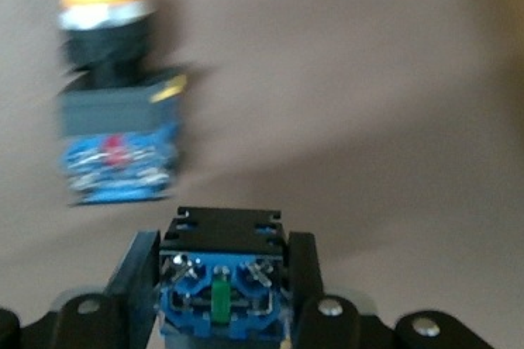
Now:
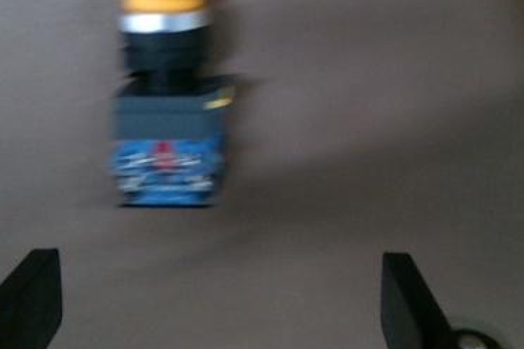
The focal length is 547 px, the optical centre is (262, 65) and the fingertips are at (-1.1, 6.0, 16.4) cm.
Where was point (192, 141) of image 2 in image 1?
[142, 134]
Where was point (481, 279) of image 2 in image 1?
[444, 256]
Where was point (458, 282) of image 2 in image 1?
[422, 261]
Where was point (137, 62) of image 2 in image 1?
[80, 56]
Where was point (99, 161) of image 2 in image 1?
[51, 160]
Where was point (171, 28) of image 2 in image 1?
[112, 19]
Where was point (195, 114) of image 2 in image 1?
[143, 106]
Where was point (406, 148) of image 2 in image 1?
[363, 130]
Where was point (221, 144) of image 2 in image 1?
[175, 135]
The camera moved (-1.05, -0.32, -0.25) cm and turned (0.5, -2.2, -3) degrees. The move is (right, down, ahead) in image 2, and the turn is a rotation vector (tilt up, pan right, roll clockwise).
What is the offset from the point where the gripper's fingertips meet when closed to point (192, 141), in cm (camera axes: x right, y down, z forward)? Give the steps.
In image 1: (142, 134)
Lens distortion: small
Corrected for the turn = (142, 134) rotated by (-0.5, 2.2, 3) degrees = (160, 133)
Shift in x = 160 - 192 = -32 px
Pixels from centre = 160 - 262 = -102 px
Depth = (focal length · move right - pixels from centre · move ahead) / shift = (547 · (-1.05) - (-102) · (-0.25)) / (-32) = (-574.35 - 25.5) / (-32) = -599.85 / (-32) = 18.7 cm
Right of the camera = (x - centre x) · depth / focal length = (192 - 262) · 18.7 / 547 = -2.4 cm
Down from the camera = (y - centre y) · depth / focal length = (141 - 65) · 18.7 / 547 = 2.6 cm
From the fingertips = (right, down, depth) - fingertips = (-2.4, 2.6, 18.7) - (-1.1, 6.0, 16.4) = (-1.3, -3.4, 2.3) cm
Between the fingers? no
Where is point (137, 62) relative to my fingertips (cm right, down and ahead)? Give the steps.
In image 1: (80, 56)
Lens distortion: small
Corrected for the turn = (80, 56) rotated by (-0.5, 2.2, 3) degrees = (104, 52)
Shift in x = 104 - 137 = -33 px
Pixels from centre = 104 - 262 = -158 px
Depth = (focal length · move right - pixels from centre · move ahead) / shift = (547 · (-1.05) - (-158) · (-0.25)) / (-33) = (-574.35 - 39.5) / (-33) = -613.85 / (-33) = 18.6 cm
Right of the camera = (x - centre x) · depth / focal length = (137 - 262) · 18.6 / 547 = -4.3 cm
Down from the camera = (y - centre y) · depth / focal length = (62 - 65) · 18.6 / 547 = -0.1 cm
From the fingertips = (right, down, depth) - fingertips = (-4.3, -0.1, 18.6) - (-1.1, 6.0, 16.4) = (-3.2, -6.1, 2.2) cm
Between the fingers? no
